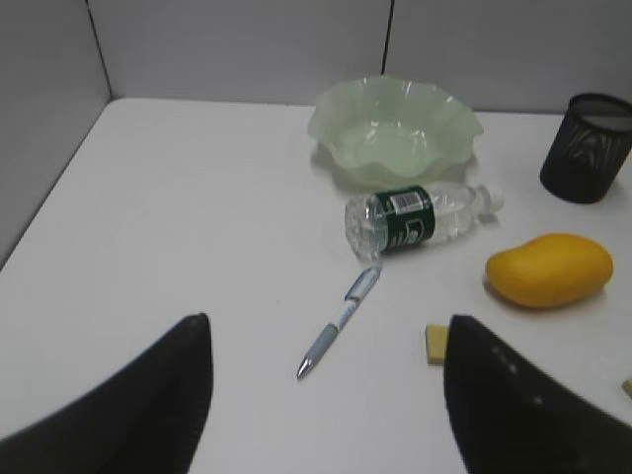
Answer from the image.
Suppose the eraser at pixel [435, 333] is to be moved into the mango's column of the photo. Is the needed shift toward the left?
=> no
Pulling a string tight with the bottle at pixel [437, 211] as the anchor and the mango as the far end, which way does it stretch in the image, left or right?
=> right
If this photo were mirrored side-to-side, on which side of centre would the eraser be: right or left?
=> left
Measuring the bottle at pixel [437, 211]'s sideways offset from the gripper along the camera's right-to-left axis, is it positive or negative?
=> negative
